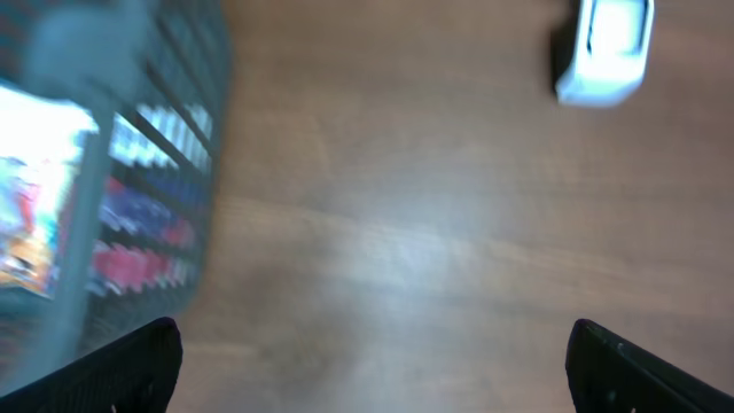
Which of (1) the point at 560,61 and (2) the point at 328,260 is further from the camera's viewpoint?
(1) the point at 560,61

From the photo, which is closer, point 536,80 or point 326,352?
point 326,352

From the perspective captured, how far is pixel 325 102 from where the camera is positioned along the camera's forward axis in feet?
1.57

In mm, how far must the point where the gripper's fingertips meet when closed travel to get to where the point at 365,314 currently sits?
349

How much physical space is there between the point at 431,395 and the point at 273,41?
1.575 ft

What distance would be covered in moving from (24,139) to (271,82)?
260 millimetres

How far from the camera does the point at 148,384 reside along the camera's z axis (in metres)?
0.09

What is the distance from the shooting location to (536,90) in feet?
1.66

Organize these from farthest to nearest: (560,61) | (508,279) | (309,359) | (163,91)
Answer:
1. (560,61)
2. (508,279)
3. (309,359)
4. (163,91)

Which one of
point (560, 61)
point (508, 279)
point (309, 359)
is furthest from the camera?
point (560, 61)

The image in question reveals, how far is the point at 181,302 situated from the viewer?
1.282ft

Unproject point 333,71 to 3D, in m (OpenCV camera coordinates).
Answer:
(-0.047, -0.179, 0.488)

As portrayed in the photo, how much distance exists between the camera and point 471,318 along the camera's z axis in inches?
17.36

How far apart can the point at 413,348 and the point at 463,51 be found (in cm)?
39.3

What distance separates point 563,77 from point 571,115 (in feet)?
0.18

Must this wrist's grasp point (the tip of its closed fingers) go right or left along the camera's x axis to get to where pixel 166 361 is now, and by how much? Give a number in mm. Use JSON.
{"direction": "left", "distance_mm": 49}

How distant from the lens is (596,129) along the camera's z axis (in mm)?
502

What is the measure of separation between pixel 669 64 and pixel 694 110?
0.07 meters

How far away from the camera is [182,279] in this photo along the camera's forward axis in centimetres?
38.3

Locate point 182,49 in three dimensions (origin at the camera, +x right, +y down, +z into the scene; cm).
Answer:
(-14.7, -12.5, 29.3)

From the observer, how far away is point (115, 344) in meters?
0.08

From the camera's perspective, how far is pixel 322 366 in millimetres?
418

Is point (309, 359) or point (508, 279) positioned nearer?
point (309, 359)

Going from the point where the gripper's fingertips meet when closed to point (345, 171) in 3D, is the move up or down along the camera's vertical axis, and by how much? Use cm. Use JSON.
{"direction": "up", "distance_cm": 7.9}

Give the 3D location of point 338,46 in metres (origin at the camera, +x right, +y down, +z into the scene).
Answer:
(-0.040, -0.215, 0.496)

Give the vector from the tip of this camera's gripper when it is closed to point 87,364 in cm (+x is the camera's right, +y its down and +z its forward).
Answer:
(-5.3, -0.4, -2.4)

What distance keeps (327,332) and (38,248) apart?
29.2cm
